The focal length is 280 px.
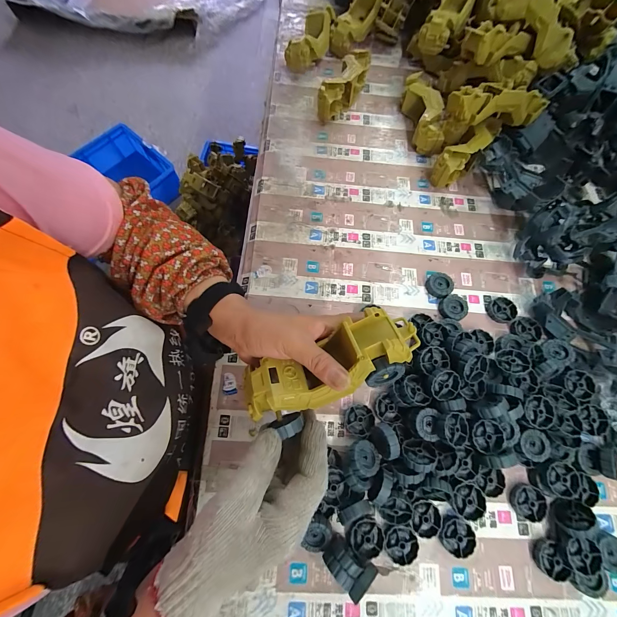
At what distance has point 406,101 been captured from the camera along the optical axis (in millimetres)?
552

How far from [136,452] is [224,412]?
11.8cm

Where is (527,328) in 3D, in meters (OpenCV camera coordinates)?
(0.323, 0.030, 0.406)

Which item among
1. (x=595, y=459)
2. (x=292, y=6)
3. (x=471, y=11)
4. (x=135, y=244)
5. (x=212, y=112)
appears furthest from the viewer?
(x=212, y=112)

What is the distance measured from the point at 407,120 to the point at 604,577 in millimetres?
754

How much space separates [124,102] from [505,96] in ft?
6.50

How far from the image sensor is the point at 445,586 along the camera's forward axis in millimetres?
321

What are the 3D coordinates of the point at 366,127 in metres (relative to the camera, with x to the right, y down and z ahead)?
(0.118, -0.367, 0.559)

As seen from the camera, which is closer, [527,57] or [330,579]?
[330,579]

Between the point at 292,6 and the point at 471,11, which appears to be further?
the point at 292,6

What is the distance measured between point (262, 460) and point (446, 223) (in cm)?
46.3

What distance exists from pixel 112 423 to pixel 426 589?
15.43 inches

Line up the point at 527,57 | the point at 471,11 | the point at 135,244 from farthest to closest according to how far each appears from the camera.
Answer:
1. the point at 471,11
2. the point at 527,57
3. the point at 135,244

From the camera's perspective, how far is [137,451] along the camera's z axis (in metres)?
0.26

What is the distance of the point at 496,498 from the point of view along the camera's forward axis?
1.151 feet

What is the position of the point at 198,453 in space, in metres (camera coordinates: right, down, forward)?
(-0.144, 0.190, 0.363)

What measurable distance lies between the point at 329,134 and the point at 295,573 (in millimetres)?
690

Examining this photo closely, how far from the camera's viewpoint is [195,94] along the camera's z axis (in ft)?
5.32

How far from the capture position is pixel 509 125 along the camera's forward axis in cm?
49.6

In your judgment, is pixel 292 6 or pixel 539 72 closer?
pixel 539 72

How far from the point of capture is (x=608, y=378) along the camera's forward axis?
36.8cm

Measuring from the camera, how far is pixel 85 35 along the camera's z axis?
1748 mm

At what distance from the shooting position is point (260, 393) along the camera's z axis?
0.834ft
